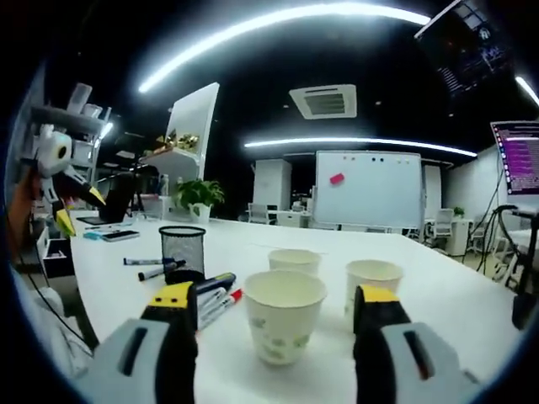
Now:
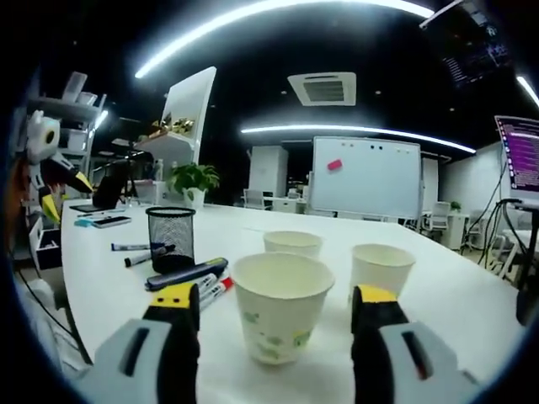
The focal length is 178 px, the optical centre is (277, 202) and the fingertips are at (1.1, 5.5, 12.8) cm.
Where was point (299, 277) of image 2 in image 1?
[298, 290]
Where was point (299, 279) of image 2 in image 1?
[298, 292]
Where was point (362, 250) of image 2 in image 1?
[357, 266]
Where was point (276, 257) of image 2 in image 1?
[279, 274]
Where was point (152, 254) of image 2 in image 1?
[165, 269]
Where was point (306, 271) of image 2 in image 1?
[305, 285]
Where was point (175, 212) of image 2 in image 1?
[187, 232]
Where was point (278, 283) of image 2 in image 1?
[281, 295]
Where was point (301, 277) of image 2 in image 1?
[300, 290]
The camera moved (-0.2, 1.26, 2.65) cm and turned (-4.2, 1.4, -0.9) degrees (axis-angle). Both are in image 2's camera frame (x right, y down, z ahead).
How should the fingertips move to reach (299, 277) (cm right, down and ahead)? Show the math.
In image 1: (298, 290)
Lens distortion: small
Without the rotation = (298, 290) rotated by (4.2, -1.4, 0.9) degrees = (292, 274)
Parallax in x = 292 − 299 = -7 px, too small to triangulate
Depth ≈ 13.9 cm
Right of the camera ≈ 1.8 cm
Down from the camera ≈ 6.3 cm
From the fingertips = (right, down, depth) − fingertips = (1.8, 6.3, 13.9) − (1.1, 5.5, 12.8) = (0.7, 0.8, 1.1) cm
Between the fingers? maybe
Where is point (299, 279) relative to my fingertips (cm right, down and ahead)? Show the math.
In image 1: (298, 292)
Lens distortion: small
Without the rotation = (298, 292) rotated by (4.2, -1.4, 0.9) degrees = (292, 276)
Parallax in x = 292 − 299 = -7 px, too small to triangulate
Depth ≈ 13.9 cm
Right of the camera ≈ 1.9 cm
Down from the camera ≈ 6.5 cm
From the fingertips = (right, down, depth) − fingertips = (1.9, 6.5, 13.9) − (1.1, 5.5, 12.8) = (0.8, 1.0, 1.1) cm
Between the fingers? maybe
